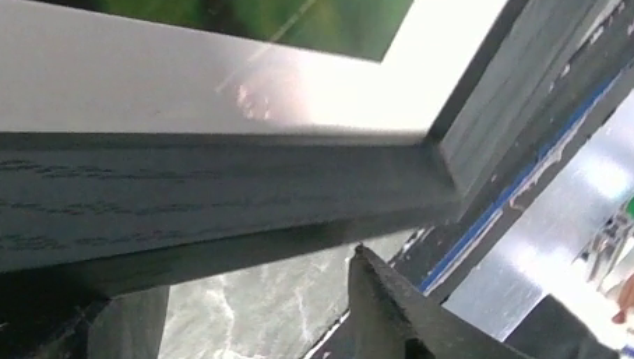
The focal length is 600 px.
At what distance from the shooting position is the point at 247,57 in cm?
13.6

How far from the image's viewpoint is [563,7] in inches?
8.76

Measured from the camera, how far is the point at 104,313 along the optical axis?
3.88 inches

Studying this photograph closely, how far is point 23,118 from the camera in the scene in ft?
0.363

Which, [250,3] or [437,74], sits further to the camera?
[437,74]

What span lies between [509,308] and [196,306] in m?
0.497

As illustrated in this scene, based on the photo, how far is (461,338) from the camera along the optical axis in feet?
0.292

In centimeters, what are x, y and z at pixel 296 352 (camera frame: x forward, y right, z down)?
(26.3, -0.9, 7.6)

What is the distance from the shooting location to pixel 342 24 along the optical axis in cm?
14.9

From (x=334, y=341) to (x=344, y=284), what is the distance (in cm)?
4.9

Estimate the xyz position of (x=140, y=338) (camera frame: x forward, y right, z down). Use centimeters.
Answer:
(12.4, -3.7, 3.4)

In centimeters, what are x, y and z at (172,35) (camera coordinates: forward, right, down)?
(11.9, -2.9, -2.9)

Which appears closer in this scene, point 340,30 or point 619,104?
point 340,30

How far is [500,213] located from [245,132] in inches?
8.60

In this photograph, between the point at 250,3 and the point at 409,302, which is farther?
the point at 250,3

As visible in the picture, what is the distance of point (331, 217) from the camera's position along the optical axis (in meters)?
0.172

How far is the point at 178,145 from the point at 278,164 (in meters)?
0.032

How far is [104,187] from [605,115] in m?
0.320

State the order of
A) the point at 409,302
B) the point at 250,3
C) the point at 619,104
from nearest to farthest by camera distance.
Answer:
1. the point at 409,302
2. the point at 250,3
3. the point at 619,104

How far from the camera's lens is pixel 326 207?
171 millimetres

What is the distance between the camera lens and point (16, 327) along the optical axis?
0.289ft

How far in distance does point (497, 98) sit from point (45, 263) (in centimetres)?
17.4

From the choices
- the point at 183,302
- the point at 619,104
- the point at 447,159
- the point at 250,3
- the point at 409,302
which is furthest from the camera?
the point at 619,104
